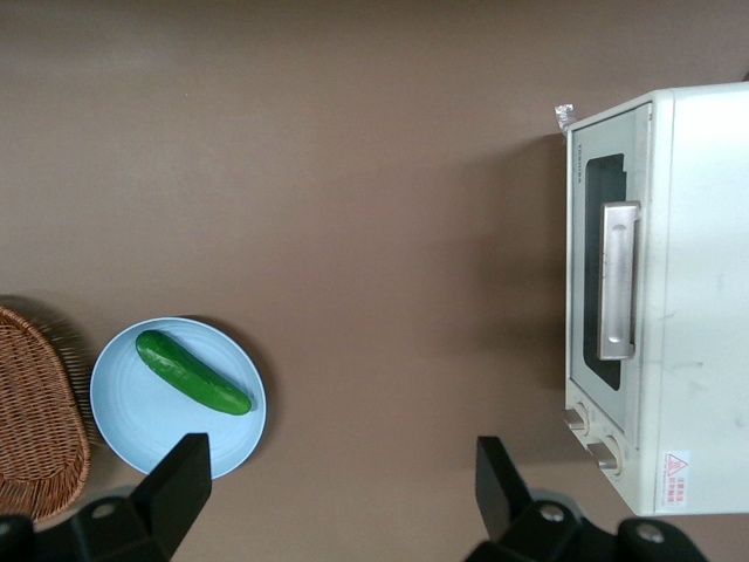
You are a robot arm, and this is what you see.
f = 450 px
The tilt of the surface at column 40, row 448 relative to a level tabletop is 1°.
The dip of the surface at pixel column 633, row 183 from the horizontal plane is 85°.
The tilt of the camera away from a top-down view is 10°.
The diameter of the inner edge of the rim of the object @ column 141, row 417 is 211 millimeters.
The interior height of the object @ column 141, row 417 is 18 millimeters.
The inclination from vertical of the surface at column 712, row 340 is 88°.
